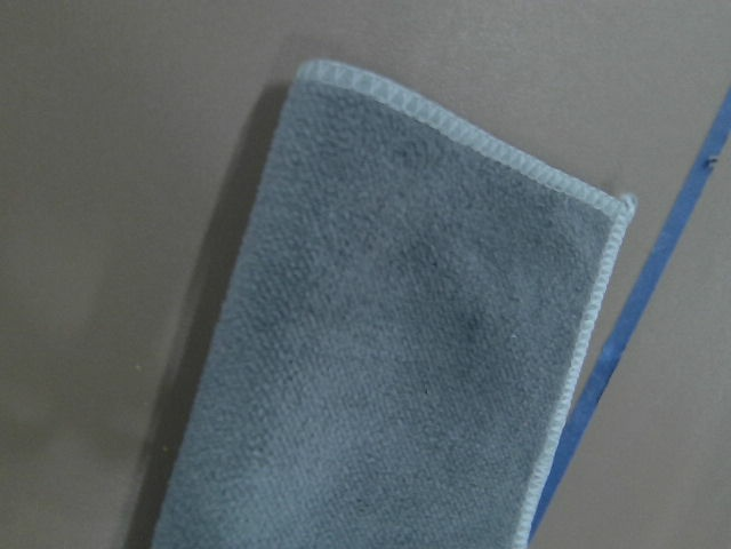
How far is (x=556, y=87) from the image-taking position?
6.85 inches

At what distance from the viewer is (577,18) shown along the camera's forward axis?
17.3 cm

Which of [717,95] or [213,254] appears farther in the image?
[717,95]

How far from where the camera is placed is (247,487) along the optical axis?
15.3cm

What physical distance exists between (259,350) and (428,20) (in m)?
0.108

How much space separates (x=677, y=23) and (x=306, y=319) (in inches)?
6.56

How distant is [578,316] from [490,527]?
8.1cm

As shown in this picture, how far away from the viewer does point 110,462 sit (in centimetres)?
14.7

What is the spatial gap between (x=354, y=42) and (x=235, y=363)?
9.6cm

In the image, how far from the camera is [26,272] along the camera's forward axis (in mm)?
133

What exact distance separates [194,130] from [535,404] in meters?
0.141

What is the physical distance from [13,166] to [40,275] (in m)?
0.027

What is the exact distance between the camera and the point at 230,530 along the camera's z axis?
15.3 centimetres

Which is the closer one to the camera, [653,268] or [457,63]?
[457,63]

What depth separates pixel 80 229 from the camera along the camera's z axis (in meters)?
0.135

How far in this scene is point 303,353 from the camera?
15.2 cm

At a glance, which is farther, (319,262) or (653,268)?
(653,268)

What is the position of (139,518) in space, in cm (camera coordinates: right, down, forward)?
(-6.5, 6.9, 15.2)

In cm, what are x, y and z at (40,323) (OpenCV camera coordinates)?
(-8.3, 1.2, 13.6)

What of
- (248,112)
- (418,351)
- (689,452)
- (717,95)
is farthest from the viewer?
(689,452)

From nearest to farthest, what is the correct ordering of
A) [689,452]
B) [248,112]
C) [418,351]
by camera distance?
1. [248,112]
2. [418,351]
3. [689,452]

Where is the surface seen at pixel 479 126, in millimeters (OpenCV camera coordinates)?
(36, -47, 166)

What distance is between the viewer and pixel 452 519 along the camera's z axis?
0.592 feet
